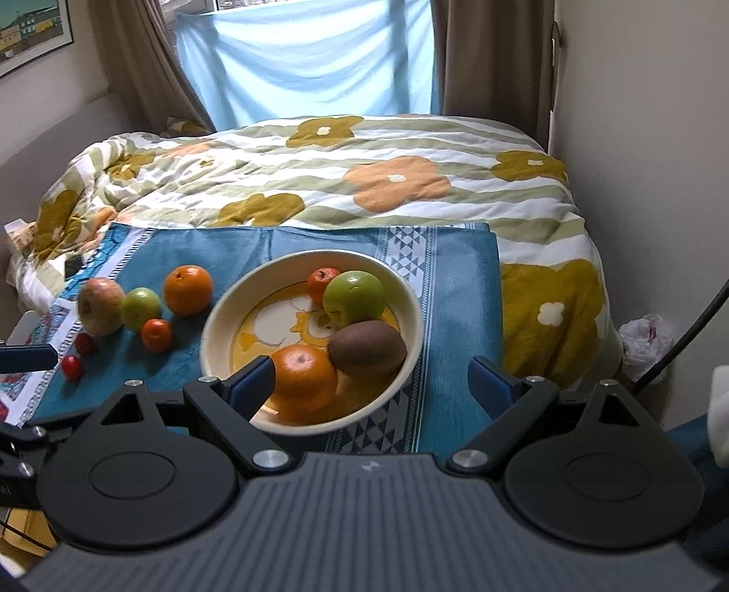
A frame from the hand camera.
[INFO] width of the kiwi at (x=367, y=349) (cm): 6.4
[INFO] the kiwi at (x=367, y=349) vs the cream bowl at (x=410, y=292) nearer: kiwi
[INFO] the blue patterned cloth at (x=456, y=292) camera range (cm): 34.0
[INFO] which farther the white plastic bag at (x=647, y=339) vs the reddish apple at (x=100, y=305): white plastic bag
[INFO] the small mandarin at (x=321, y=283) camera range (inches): 12.9
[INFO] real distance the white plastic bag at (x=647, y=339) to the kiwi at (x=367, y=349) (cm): 67.3
